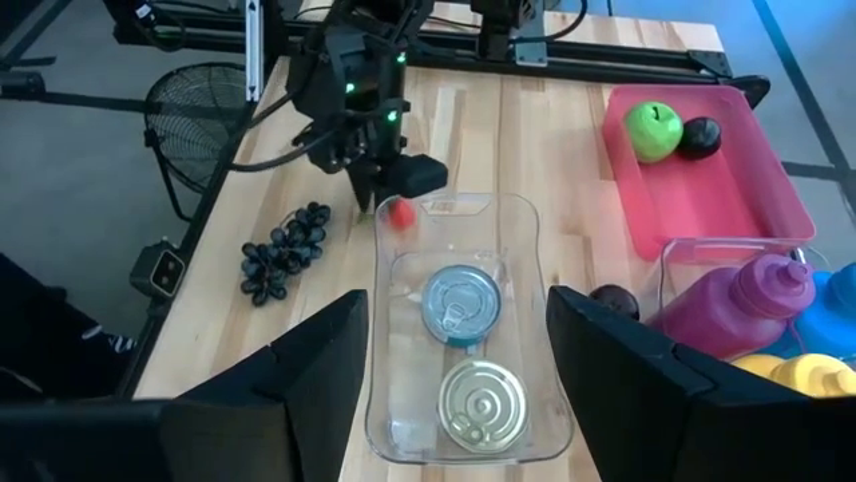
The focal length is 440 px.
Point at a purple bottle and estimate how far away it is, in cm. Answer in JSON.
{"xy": [726, 316], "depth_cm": 35.8}
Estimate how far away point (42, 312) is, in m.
0.863
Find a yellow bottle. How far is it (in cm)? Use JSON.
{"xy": [812, 374], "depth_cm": 29.1}
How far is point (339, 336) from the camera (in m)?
0.079
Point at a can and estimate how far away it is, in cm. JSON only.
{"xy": [483, 409], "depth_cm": 40.9}
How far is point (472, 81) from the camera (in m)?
0.708
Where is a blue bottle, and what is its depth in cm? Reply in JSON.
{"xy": [824, 323], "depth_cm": 35.6}
